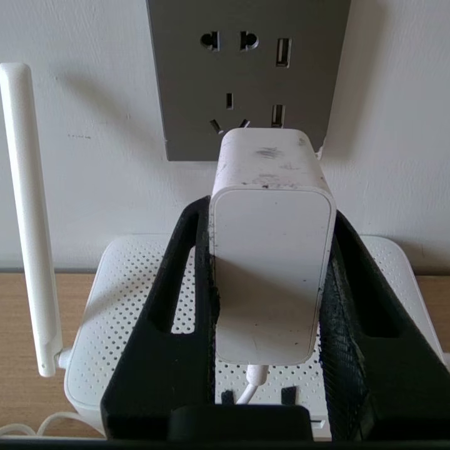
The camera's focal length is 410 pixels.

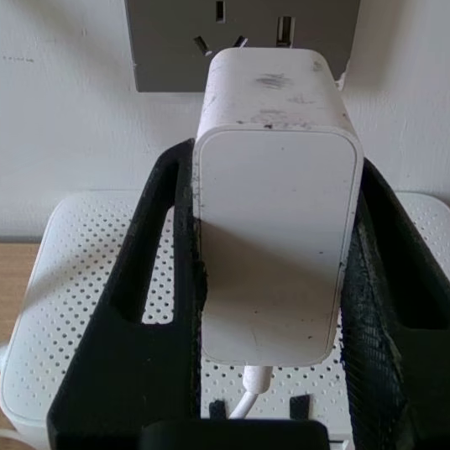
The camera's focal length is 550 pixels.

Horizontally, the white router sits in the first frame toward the left.
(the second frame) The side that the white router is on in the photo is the left.
